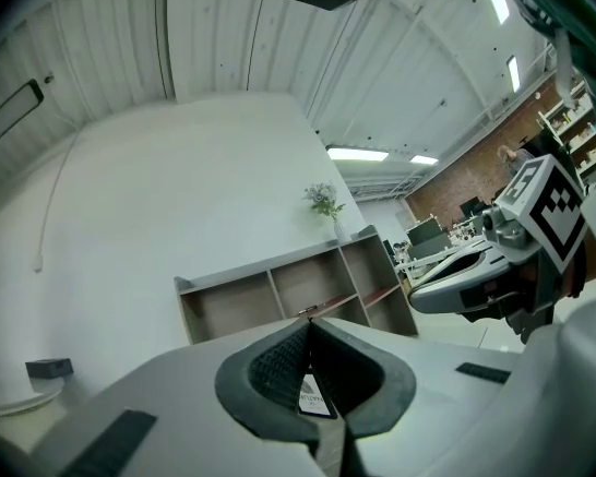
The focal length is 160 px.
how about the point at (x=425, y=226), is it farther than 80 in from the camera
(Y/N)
Y
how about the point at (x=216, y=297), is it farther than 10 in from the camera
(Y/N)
Y
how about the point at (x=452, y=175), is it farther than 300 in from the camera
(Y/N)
N
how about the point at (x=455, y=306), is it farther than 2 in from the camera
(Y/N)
Y
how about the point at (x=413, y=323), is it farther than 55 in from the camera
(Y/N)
N
